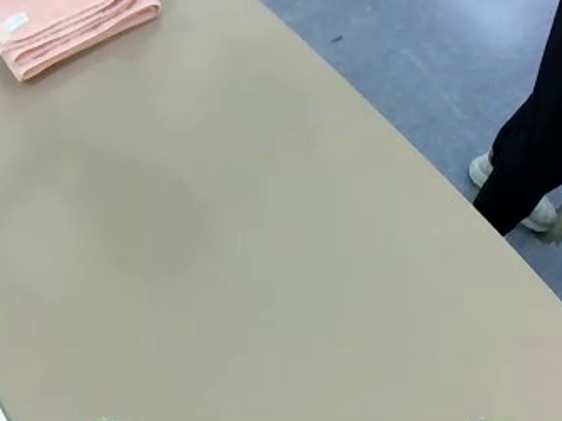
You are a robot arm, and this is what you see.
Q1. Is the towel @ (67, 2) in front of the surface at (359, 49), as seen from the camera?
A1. Yes

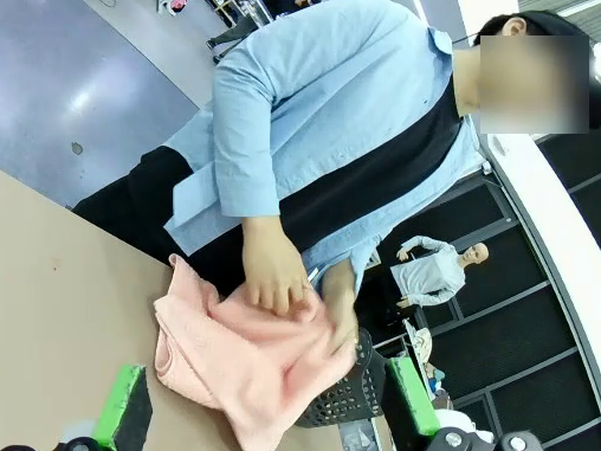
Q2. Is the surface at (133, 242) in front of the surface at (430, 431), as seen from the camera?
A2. No

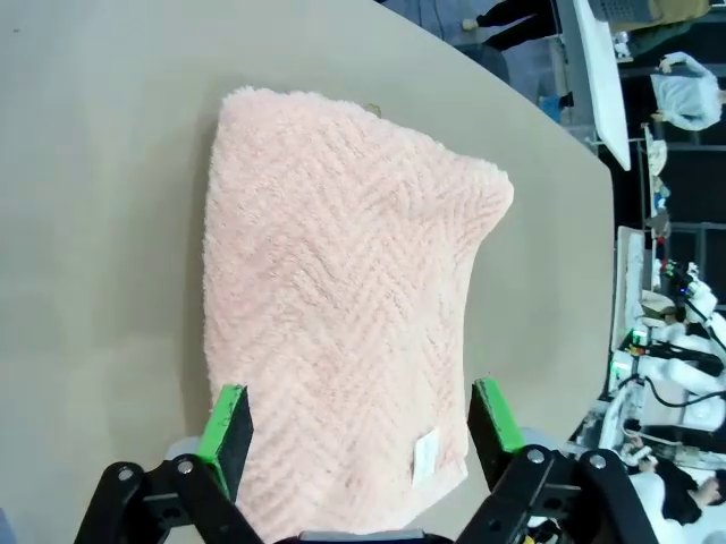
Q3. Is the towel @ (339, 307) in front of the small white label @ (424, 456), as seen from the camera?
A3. Yes

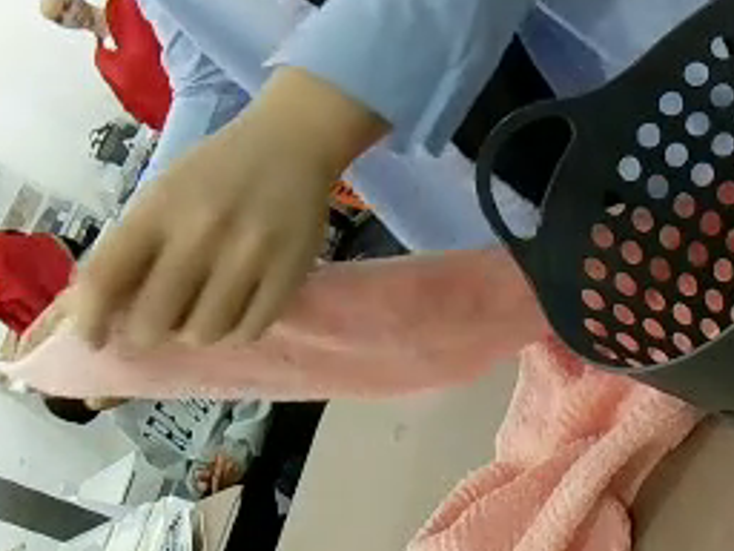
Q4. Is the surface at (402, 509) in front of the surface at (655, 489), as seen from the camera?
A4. No

